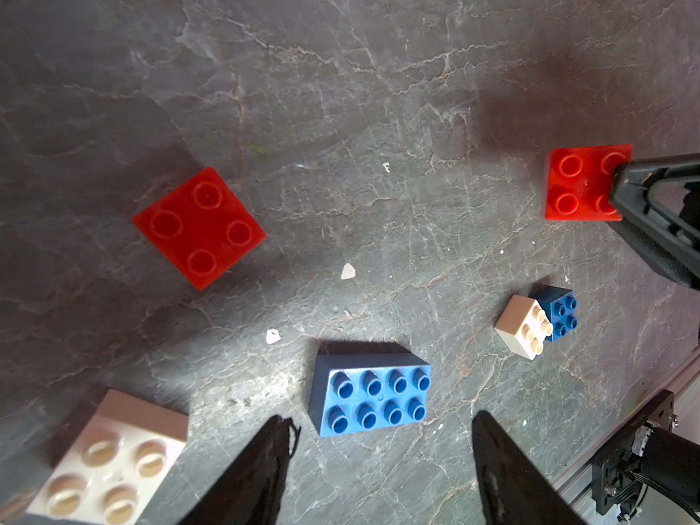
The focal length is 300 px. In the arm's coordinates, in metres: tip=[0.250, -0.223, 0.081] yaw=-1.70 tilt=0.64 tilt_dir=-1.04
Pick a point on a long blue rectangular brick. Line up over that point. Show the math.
Long blue rectangular brick: pixel (372, 395)
Spot straight below the gripper: (314, 354)
Gap right in the picture: about 0.022 m
Gap up in the picture: about -0.017 m
Picture right, in the arm's axes = (cos(yaw), sin(yaw)) = (cos(-1.70), sin(-1.70)) = (-0.129, -0.992)
Picture up, in the arm's axes = (-sin(yaw), cos(yaw)) = (0.992, -0.129)
Move = gap right * picture right + gap up * picture up = 0.022 * (-0.129, -0.992) + (-0.017) * (0.992, -0.129) = (-0.020, -0.020) m
Target = tip + move = (0.250, -0.223) + (-0.020, -0.020) = (0.230, -0.243) m
Length of the move = sqrt((-0.020)^2 + (-0.020)^2) = 0.028 m
Lined up before moving (within 0.02 m)? 0.028 >= 0.02, so no
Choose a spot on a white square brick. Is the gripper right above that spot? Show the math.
White square brick: pixel (109, 458)
Spot straight below the gripper: (314, 354)
Gap right in the picture: about -0.078 m
Gap up in the picture: about -0.011 m
Picture right, in the arm's axes = (cos(yaw), sin(yaw)) = (cos(-1.70), sin(-1.70)) = (-0.129, -0.992)
Picture up, in the arm's axes = (-sin(yaw), cos(yaw)) = (0.992, -0.129)
Move = gap right * picture right + gap up * picture up = -0.078 * (-0.129, -0.992) + (-0.011) * (0.992, -0.129) = (-0.001, 0.079) m
Target = tip + move = (0.250, -0.223) + (-0.001, 0.079) = (0.249, -0.144) m
Length of the move = sqrt((-0.001)^2 + 0.079^2) = 0.079 m
Lined up (within 0.02 m)? 0.079 >= 0.02, so no
